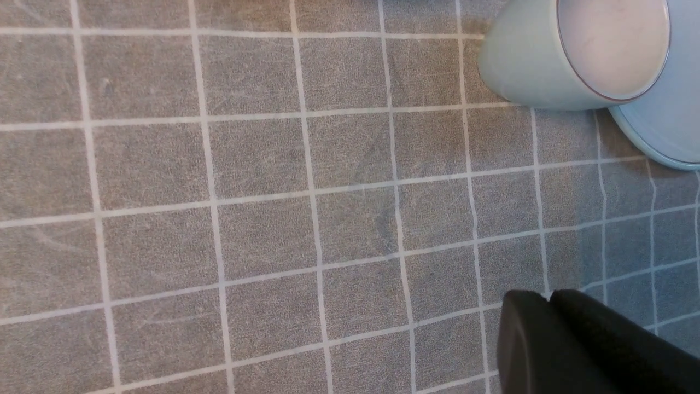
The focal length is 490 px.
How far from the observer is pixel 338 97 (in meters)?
0.26

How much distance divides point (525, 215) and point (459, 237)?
4.9cm

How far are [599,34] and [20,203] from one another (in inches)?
11.18

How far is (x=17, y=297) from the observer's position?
20.5 cm

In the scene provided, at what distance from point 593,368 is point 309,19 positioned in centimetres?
21.4

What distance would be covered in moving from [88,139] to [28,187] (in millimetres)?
31

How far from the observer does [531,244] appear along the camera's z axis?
30.4 centimetres

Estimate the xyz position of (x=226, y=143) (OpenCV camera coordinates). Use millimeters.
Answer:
(-60, -28, 236)

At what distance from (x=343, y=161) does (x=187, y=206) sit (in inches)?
3.18

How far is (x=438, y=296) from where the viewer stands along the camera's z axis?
280 mm

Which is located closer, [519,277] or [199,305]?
[199,305]

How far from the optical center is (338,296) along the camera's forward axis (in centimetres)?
25.7

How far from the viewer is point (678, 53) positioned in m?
0.33

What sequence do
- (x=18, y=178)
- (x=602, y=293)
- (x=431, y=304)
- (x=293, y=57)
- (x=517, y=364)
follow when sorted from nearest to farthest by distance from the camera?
(x=517, y=364)
(x=18, y=178)
(x=293, y=57)
(x=431, y=304)
(x=602, y=293)

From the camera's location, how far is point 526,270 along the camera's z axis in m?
0.30

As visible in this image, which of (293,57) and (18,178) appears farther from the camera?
(293,57)

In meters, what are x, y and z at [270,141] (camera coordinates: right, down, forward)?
(-0.040, -0.030, 0.244)

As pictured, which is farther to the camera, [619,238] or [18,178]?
[619,238]

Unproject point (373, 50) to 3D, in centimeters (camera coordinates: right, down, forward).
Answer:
(1.2, -8.2, 26.5)

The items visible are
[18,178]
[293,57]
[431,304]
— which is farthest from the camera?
[431,304]

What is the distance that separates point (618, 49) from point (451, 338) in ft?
0.58

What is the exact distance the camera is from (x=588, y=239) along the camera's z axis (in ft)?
1.05

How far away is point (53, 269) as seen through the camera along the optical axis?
210 millimetres
